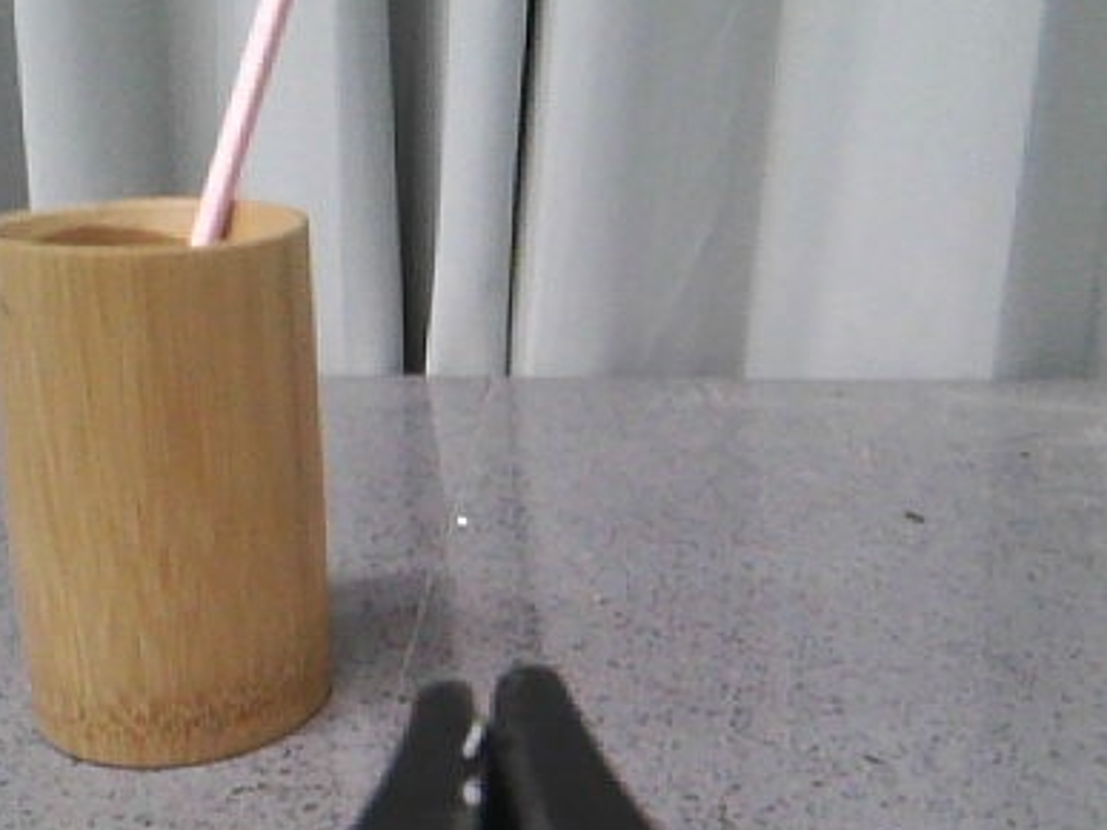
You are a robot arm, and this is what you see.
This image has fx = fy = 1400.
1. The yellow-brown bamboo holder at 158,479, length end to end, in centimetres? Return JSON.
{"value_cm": 15.0}
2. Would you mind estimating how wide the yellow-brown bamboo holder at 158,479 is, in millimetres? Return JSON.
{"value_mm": 76}
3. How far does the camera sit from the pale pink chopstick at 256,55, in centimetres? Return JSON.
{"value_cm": 38.7}
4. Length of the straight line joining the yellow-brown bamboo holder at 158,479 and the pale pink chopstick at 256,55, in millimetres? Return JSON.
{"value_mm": 129}
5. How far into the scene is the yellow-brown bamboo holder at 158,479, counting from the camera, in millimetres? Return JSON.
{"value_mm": 327}
